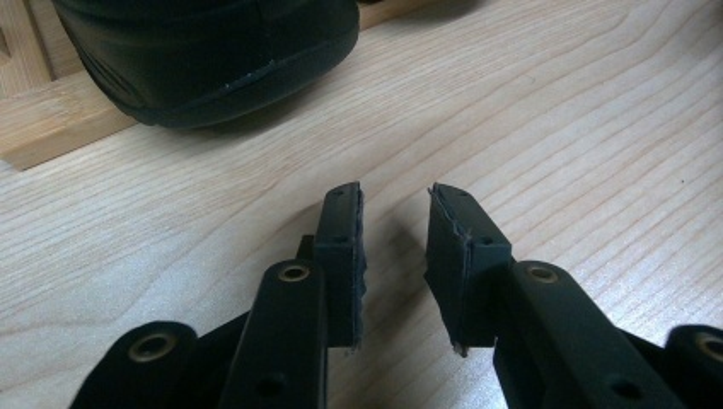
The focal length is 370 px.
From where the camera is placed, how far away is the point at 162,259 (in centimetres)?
10.7

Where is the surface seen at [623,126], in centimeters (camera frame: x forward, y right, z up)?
(13.2, 9.4, 2.8)

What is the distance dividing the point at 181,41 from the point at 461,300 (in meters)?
0.080

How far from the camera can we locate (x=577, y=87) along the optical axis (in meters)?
0.139

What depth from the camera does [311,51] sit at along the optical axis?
0.312 feet

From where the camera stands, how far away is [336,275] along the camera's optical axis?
72 mm

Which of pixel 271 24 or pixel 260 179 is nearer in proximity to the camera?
pixel 271 24

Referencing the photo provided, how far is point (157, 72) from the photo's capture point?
3.31 inches

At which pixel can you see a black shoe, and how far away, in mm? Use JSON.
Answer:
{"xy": [205, 51], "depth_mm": 82}

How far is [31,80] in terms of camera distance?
120mm

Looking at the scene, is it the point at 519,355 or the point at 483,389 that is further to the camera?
the point at 483,389

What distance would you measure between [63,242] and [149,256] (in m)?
0.026

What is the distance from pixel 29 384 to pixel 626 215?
176 millimetres

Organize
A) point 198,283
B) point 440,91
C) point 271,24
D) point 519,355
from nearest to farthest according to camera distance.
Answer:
point 519,355 < point 271,24 < point 198,283 < point 440,91

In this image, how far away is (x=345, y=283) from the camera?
0.073 meters

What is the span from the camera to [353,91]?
13.4cm

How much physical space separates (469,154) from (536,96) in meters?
0.038

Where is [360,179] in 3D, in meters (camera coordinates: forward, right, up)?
(0.120, 0.000, 0.008)
